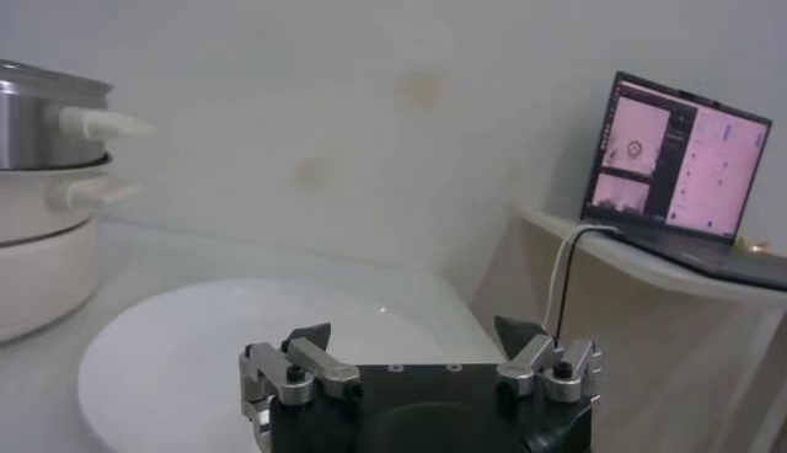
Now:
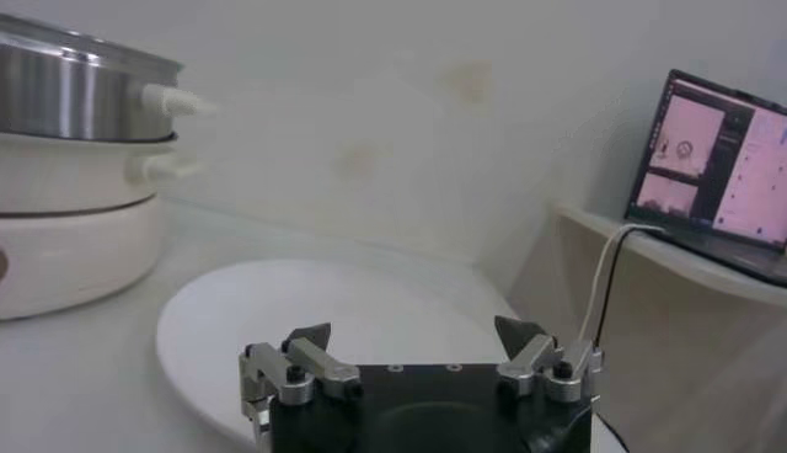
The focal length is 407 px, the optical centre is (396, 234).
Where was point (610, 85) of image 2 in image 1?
[561, 89]
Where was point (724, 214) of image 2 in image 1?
[676, 210]
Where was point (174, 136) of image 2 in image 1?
[107, 158]
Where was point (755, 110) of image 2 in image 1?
[698, 108]
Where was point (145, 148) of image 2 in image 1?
[69, 174]
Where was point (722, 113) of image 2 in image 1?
[668, 113]
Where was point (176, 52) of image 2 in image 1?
[119, 70]
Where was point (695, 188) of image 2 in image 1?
[647, 186]
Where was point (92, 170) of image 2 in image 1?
[6, 200]
